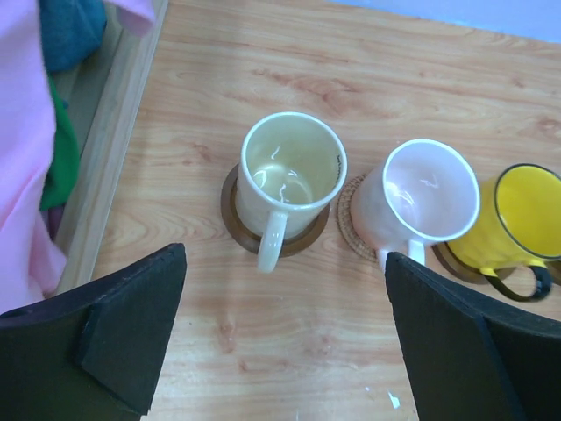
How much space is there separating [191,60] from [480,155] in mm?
364

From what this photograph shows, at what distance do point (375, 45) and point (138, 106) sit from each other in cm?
30.4

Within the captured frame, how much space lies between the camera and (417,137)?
0.412m

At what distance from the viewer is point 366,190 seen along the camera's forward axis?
30.3 centimetres

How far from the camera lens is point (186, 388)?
28.7 cm

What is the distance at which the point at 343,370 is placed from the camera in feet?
1.032

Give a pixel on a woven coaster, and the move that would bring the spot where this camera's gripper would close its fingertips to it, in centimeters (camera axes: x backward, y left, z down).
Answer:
[348, 219], offset (-20.6, -6.5, -1.2)

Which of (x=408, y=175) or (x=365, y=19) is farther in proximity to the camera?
(x=365, y=19)

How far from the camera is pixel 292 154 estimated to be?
12.47 inches

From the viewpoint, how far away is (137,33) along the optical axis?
19.8 centimetres

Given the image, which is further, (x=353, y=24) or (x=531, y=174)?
(x=353, y=24)

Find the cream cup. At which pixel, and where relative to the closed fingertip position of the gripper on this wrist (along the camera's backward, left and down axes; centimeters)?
(292, 171), offset (-18.9, -0.7, -6.0)

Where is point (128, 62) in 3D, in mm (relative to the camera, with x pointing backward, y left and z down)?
(-313, 146, -139)

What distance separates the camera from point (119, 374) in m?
0.093

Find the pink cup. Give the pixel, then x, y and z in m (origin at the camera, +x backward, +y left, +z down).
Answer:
(429, 197), at (-0.329, -0.138, -0.015)

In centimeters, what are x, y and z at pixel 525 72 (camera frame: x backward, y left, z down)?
(-47.9, -34.0, -20.0)

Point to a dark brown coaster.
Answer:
(232, 219)

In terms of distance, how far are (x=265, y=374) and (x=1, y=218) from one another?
228 mm

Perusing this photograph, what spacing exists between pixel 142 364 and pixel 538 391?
103 millimetres

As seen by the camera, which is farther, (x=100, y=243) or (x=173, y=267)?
(x=100, y=243)

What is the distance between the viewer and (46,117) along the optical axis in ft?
0.618
